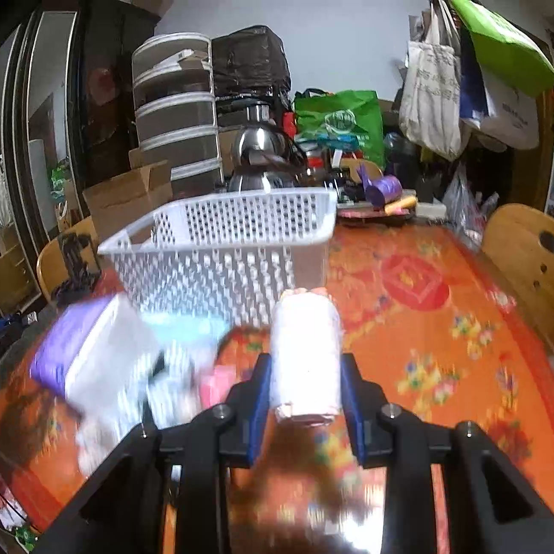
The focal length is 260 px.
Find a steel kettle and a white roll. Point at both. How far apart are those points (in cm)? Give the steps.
Steel kettle: at (260, 158), depth ≈ 44.1 cm
White roll: at (306, 360), depth ≈ 11.0 cm
Gap in the image plane ≈ 29.4 cm
Depth gap = 44.1 - 11.0 = 33.1 cm
Total distance = √(gap in the image plane² + depth gap²) = √(29.4² + 33.1²) = 44.3 cm
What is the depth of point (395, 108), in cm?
103.6
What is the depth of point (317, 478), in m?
0.163
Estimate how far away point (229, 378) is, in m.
0.208
